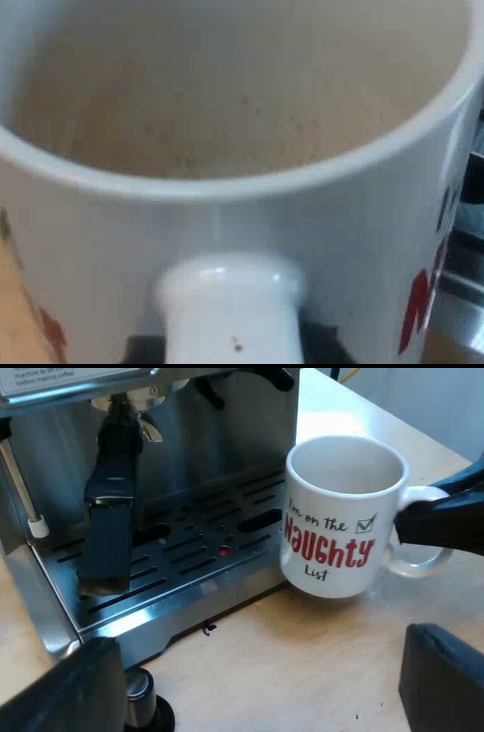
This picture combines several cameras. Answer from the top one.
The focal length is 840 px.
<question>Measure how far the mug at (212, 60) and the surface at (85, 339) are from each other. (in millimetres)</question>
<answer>69 millimeters.</answer>
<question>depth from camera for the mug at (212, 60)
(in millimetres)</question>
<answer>174 millimeters.</answer>
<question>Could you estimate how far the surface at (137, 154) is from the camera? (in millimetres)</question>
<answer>179 millimeters.</answer>
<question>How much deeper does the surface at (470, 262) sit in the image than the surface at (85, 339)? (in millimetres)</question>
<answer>103 millimeters.</answer>
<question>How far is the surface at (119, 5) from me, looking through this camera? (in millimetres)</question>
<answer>159 millimeters.</answer>
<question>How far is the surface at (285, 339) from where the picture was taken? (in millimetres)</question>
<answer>96 millimeters.</answer>
